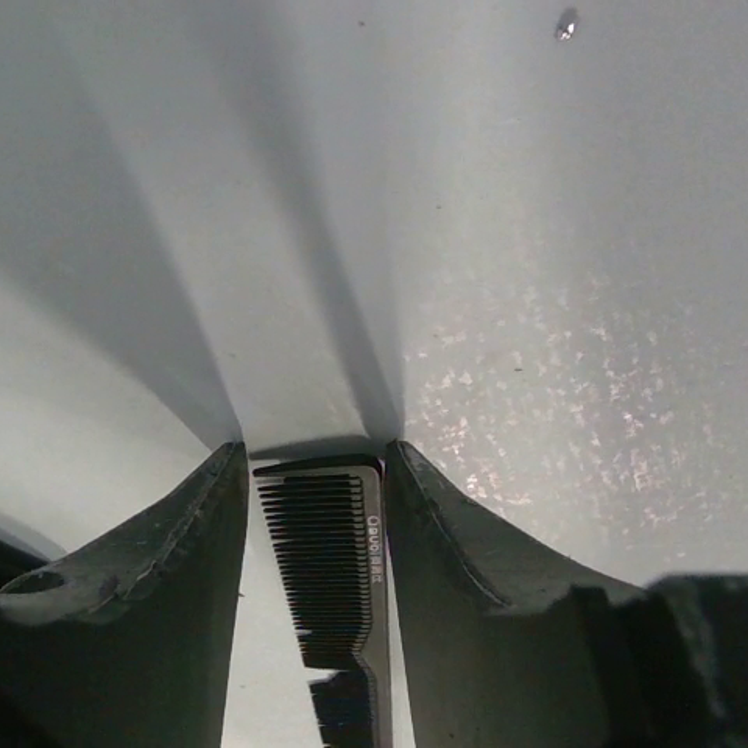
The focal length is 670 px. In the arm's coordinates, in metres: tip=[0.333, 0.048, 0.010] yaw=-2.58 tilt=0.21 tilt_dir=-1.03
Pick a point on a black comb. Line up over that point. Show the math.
Black comb: pixel (318, 491)
Going straight down, the gripper lands at: (314, 452)
Error right in the image ~ 0.001 m
Error up in the image ~ -0.012 m
Image right, in the arm's axes = (cos(yaw), sin(yaw)) = (cos(-2.58), sin(-2.58)) = (-0.846, -0.533)
Image up, in the arm's axes = (-sin(yaw), cos(yaw)) = (0.533, -0.846)
Move = error right * image right + error up * image up = 0.001 * (-0.846, -0.533) + (-0.012) * (0.533, -0.846) = (-0.007, 0.010) m
Target = tip + move = (0.333, 0.048) + (-0.007, 0.010) = (0.326, 0.058) m
Distance to move = sqrt((-0.007)**2 + 0.010**2) = 0.012 m
Lined up before moving (within 0.02 m)? 0.012 < 0.02, so yes
